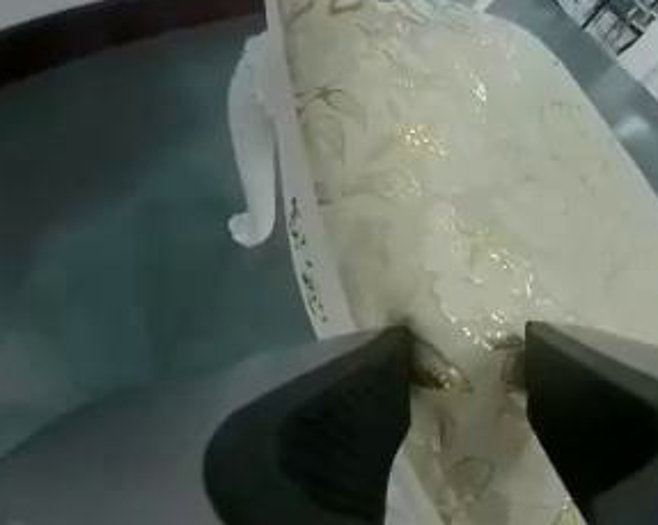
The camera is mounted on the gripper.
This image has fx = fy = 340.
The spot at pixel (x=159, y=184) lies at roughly 614 mm from the camera.
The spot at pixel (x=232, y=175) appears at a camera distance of 654 mm.
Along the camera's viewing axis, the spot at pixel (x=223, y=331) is 574 mm out.
